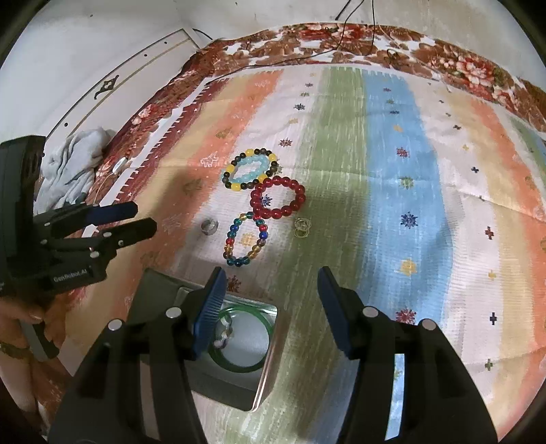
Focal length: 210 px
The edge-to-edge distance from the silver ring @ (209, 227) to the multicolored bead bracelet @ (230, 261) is 0.9 in.
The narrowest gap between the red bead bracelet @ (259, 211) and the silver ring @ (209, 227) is 2.0 in.
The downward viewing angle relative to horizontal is 58°.
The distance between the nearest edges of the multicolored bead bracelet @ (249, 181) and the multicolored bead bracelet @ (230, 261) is 1.7 in.
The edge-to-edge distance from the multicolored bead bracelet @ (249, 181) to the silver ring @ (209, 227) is 2.2 in.
